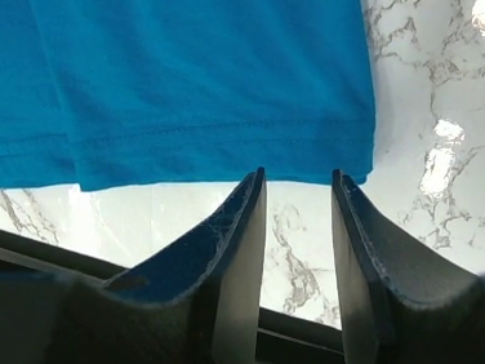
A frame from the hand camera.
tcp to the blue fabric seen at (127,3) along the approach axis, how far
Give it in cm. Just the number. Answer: 6.9
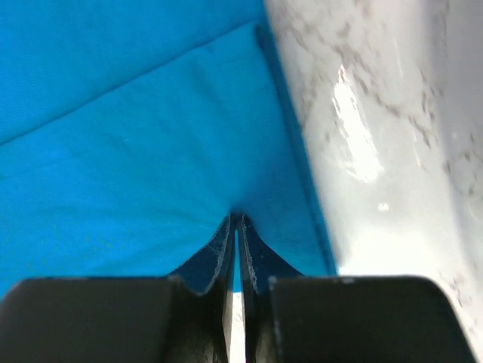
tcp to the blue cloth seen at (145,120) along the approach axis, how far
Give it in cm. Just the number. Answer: 3.1
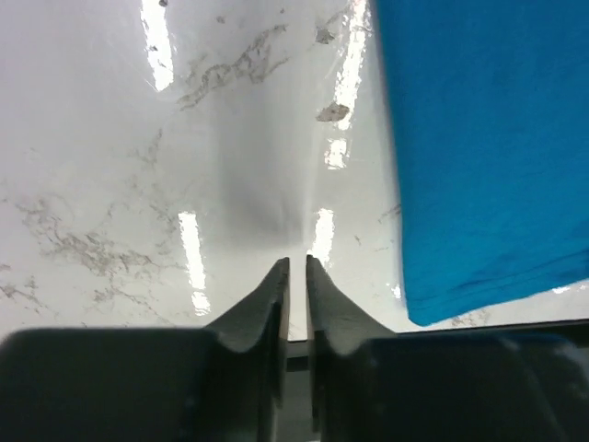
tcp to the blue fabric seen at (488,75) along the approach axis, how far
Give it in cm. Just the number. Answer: 3.2
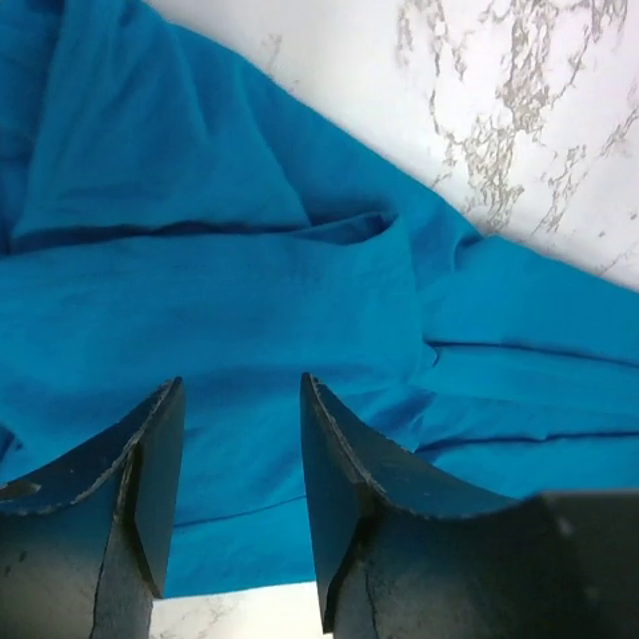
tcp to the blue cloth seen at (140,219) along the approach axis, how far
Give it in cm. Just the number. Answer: 4.7
